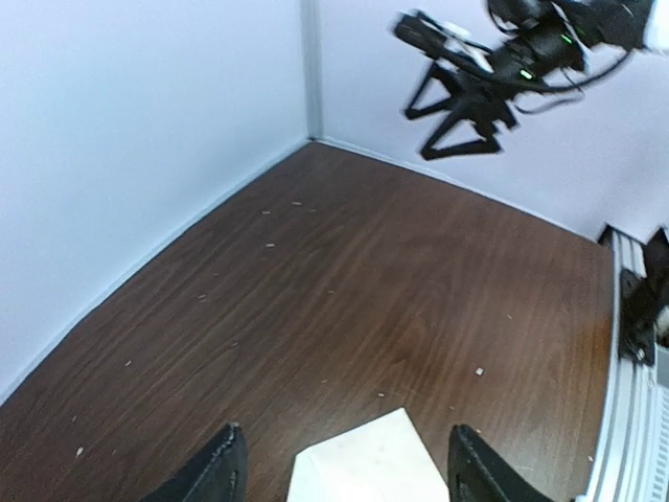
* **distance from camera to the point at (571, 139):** 52 cm
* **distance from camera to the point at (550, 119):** 53 cm
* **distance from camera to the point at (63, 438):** 31 cm
